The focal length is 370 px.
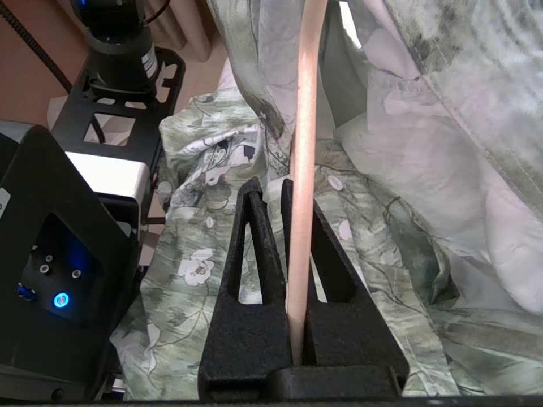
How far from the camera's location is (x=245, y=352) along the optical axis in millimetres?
74

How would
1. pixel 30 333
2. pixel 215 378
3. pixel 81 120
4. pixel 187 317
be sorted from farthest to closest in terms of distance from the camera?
pixel 81 120, pixel 187 317, pixel 30 333, pixel 215 378

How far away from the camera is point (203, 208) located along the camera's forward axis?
39.7 cm

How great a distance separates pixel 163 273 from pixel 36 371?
0.513 feet

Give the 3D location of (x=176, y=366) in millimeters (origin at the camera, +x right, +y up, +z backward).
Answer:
(-84, -143, -311)

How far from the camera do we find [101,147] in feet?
1.51

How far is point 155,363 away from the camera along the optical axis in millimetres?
317

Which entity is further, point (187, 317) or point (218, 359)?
point (187, 317)

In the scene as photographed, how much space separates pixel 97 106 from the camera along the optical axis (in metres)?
0.49

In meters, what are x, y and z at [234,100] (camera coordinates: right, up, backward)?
(-0.048, 0.132, -0.460)

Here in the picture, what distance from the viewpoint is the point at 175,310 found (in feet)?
1.15

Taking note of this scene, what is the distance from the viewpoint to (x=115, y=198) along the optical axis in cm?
42.6

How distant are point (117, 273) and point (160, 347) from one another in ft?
0.34

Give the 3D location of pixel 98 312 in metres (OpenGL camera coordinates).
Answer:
(-0.174, -0.109, -0.348)

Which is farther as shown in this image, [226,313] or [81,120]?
[81,120]

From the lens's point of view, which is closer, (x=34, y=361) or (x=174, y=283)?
(x=34, y=361)

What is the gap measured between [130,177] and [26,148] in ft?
0.79

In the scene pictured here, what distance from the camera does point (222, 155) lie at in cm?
41.4

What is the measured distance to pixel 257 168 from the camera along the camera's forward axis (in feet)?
1.28

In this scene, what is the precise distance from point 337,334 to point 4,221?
196mm

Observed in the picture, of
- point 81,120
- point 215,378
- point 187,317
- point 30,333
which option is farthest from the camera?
point 81,120

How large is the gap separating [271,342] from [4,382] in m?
0.38

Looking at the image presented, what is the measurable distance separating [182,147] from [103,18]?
178 mm
